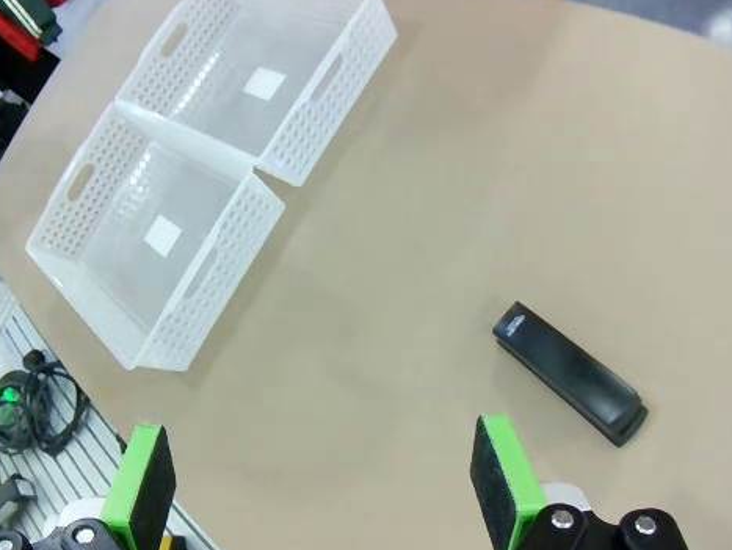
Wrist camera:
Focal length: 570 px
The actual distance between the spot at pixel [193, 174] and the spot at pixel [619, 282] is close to 0.460 meters.
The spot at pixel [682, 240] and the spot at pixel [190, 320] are 0.418 meters apart.
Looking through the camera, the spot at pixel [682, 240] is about 0.374 meters away.
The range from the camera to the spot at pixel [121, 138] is 0.648 meters.
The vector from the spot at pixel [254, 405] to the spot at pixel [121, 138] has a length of 0.387 meters.
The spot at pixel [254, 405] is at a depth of 0.487 meters.
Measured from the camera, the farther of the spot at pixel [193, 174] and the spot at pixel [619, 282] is the spot at pixel [193, 174].
